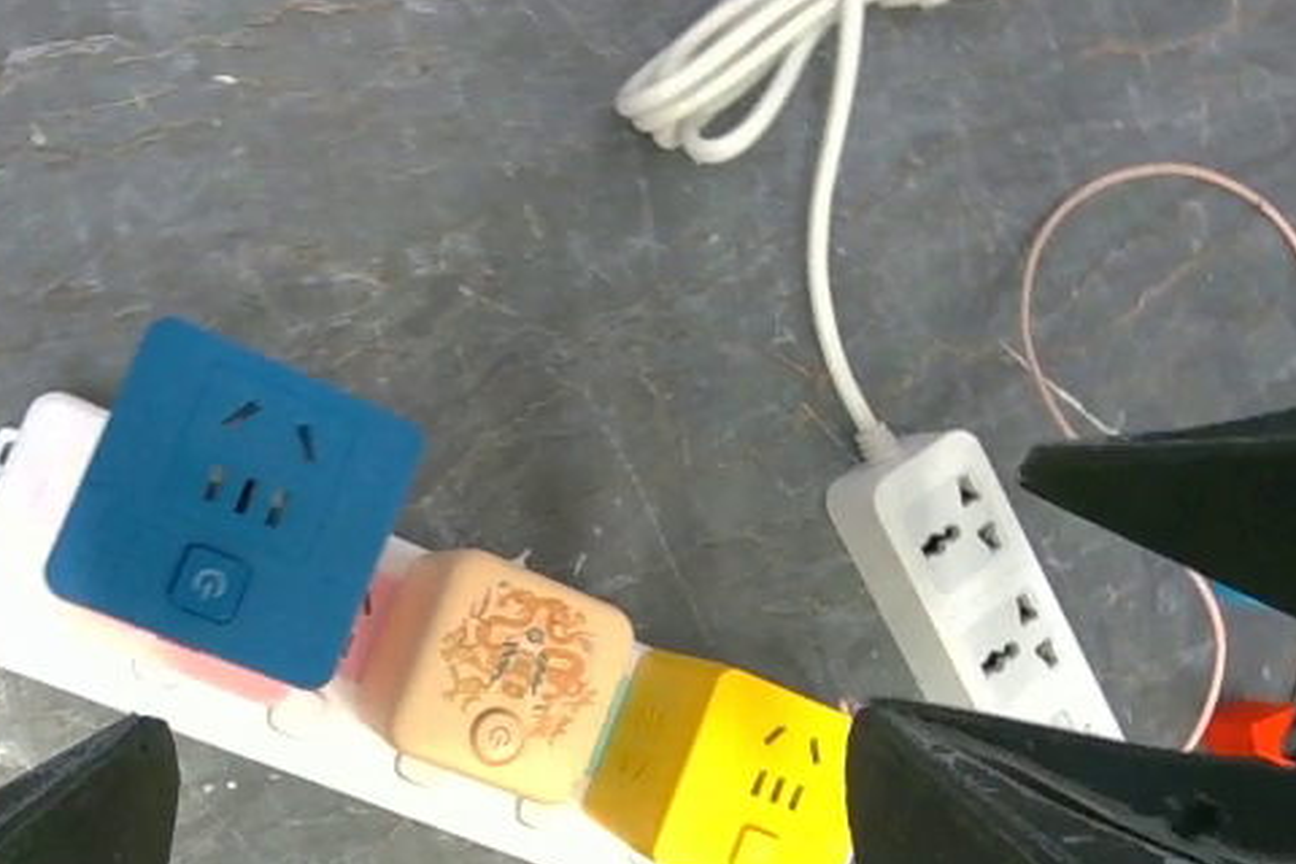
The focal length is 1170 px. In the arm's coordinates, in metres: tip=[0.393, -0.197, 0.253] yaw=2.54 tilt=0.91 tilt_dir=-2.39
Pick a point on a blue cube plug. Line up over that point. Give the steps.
Blue cube plug: at (252, 465)
Spot straight below the gripper: (317, 653)
Error right in the image ≈ -0.028 m
Error up in the image ≈ 0.045 m
Image right, in the arm's axes = (cos(yaw), sin(yaw)) = (cos(2.54), sin(2.54)) = (-0.824, 0.566)
Image up, in the arm's axes = (-sin(yaw), cos(yaw)) = (-0.566, -0.824)
Move = error right × image right + error up × image up = -0.028 × (-0.824, 0.566) + 0.045 × (-0.566, -0.824) = (-0.002, -0.053) m
Target = tip + move = (0.393, -0.197) + (-0.002, -0.053) = (0.391, -0.250) m
Distance to move = √((-0.002)² + (-0.053)²) = 0.053 m
Lined up before the move (within 0.02 m)? 0.053 ≥ 0.02, so no
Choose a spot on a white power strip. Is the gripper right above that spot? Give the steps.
White power strip: at (36, 635)
Spot straight below the gripper: (317, 653)
Error right in the image ≈ -0.082 m
Error up in the image ≈ 0.008 m
Image right, in the arm's axes = (cos(yaw), sin(yaw)) = (cos(2.54), sin(2.54)) = (-0.824, 0.566)
Image up, in the arm's axes = (-sin(yaw), cos(yaw)) = (-0.566, -0.824)
Move = error right × image right + error up × image up = -0.082 × (-0.824, 0.566) + 0.008 × (-0.566, -0.824) = (0.063, -0.053) m
Target = tip + move = (0.393, -0.197) + (0.063, -0.053) = (0.456, -0.250) m
Distance to move = √(0.063² + (-0.053)²) = 0.082 m
Lined up (within 0.02 m)? 0.082 ≥ 0.02, so no
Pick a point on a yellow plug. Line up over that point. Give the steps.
Yellow plug: at (719, 768)
Spot straight below the gripper: (317, 653)
Error right in the image ≈ 0.101 m
Error up in the image ≈ -0.029 m
Image right, in the arm's axes = (cos(yaw), sin(yaw)) = (cos(2.54), sin(2.54)) = (-0.824, 0.566)
Image up, in the arm's axes = (-sin(yaw), cos(yaw)) = (-0.566, -0.824)
Move = error right × image right + error up × image up = 0.101 × (-0.824, 0.566) + (-0.029) × (-0.566, -0.824) = (-0.067, 0.081) m
Target = tip + move = (0.393, -0.197) + (-0.067, 0.081) = (0.326, -0.116) m
Distance to move = √((-0.067)² + 0.081²) = 0.105 m
Lined up before the move (within 0.02 m)? 0.105 ≥ 0.02, so no
